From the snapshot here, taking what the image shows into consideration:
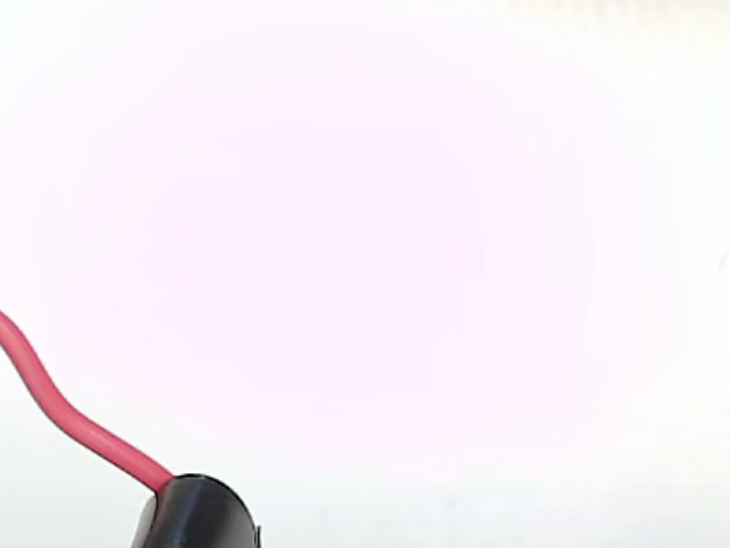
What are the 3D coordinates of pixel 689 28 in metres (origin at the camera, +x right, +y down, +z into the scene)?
(0.082, -0.062, 0.303)

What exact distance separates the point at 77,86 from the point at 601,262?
12.4 centimetres

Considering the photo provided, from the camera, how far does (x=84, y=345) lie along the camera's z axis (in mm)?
251

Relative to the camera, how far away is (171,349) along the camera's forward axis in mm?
253

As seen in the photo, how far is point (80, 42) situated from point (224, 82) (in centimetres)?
3.6

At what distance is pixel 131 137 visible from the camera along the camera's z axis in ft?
0.895

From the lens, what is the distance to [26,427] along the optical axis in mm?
243

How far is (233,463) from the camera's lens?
0.244 metres

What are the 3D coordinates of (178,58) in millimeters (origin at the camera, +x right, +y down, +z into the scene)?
(-43, -49, 283)

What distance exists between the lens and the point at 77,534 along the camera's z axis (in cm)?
23.5

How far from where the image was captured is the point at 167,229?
0.264m

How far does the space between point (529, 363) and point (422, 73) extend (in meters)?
0.074

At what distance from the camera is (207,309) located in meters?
0.257

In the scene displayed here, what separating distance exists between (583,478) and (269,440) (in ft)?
0.210

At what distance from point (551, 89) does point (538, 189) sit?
0.028 meters

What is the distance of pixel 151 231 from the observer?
0.264 m

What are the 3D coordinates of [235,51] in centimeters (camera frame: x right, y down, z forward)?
(-3.0, -5.1, 28.5)

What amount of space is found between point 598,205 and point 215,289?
0.087 m
